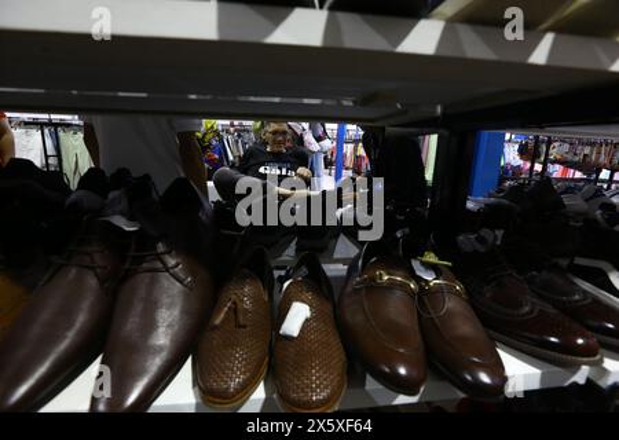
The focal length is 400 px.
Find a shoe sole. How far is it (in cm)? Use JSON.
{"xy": [548, 354], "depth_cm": 56.4}
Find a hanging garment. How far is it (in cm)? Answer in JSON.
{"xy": [73, 156], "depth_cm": 331.5}
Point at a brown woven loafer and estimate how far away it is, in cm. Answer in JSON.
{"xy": [311, 345], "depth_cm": 55.0}
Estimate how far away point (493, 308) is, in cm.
60.9
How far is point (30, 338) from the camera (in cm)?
51.5
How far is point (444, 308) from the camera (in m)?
0.592
